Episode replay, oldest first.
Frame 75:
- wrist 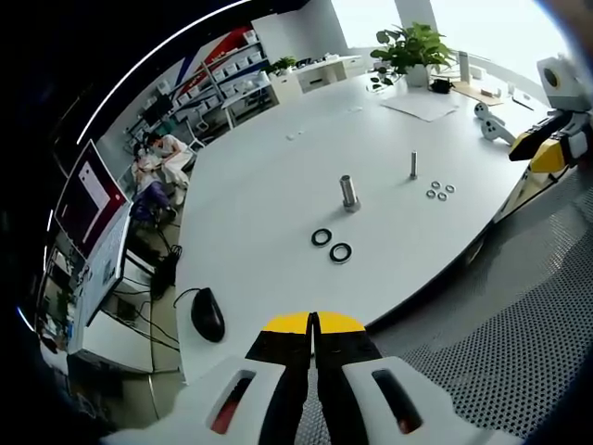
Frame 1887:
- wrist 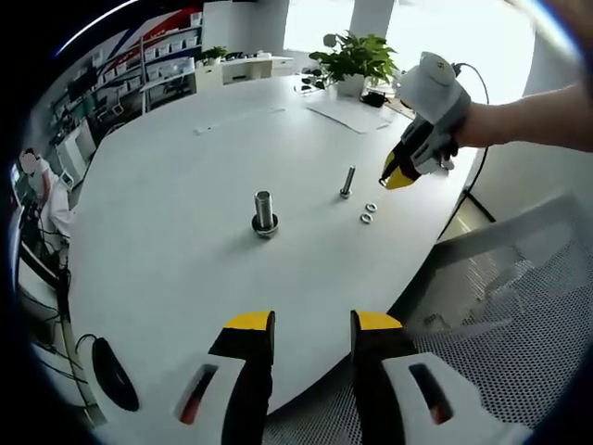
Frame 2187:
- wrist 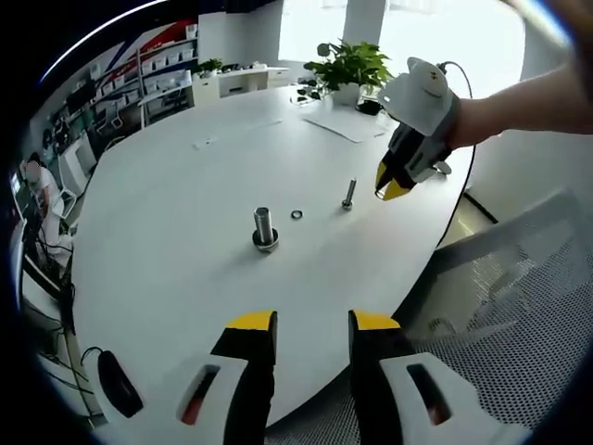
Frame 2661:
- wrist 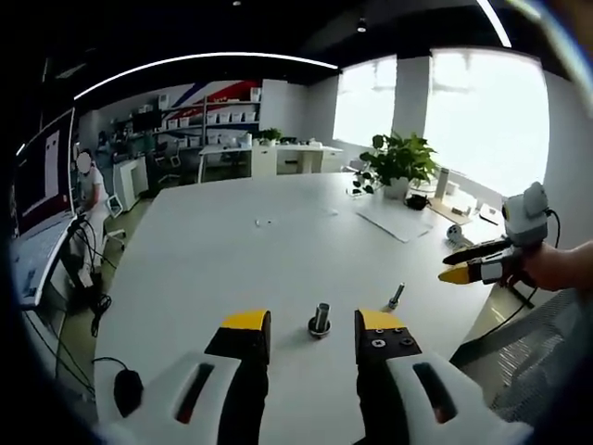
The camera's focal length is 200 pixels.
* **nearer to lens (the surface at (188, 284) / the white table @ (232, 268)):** the surface at (188, 284)
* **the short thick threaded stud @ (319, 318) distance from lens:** 261 mm
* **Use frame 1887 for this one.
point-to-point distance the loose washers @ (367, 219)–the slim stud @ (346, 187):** 62 mm
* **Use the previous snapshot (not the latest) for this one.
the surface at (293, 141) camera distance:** 495 mm
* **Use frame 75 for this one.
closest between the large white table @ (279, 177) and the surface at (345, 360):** the surface at (345, 360)
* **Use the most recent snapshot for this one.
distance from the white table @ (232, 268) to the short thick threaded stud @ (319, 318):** 242 mm
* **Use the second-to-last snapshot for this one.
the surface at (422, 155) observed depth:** 199 mm
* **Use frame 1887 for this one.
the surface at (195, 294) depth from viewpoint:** 204 mm
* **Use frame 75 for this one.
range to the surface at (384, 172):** 385 mm
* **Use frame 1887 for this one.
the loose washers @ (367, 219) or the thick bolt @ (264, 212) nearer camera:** the thick bolt
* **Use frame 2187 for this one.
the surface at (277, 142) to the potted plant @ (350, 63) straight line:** 590 mm
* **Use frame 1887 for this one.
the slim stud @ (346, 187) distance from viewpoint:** 314 mm
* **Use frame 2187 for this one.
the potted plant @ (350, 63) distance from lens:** 642 mm
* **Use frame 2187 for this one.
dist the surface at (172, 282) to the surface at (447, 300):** 415 mm
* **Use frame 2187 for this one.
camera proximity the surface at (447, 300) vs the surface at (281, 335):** the surface at (281, 335)
